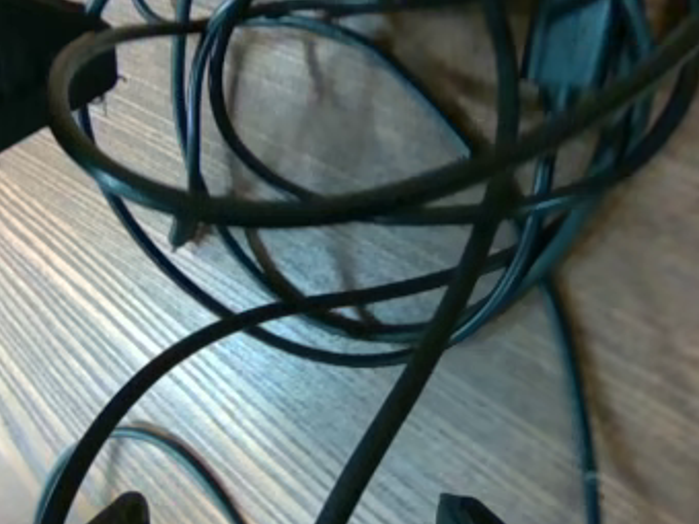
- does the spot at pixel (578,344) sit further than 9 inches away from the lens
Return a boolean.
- false
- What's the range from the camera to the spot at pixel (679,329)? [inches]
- 5.2 inches
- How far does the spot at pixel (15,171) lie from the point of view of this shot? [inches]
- 11.2 inches
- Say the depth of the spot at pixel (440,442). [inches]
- 6.6 inches
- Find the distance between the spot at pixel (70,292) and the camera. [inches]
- 10.5 inches
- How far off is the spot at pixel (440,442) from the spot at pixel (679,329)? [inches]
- 2.5 inches
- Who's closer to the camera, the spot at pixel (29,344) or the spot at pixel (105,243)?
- the spot at pixel (105,243)
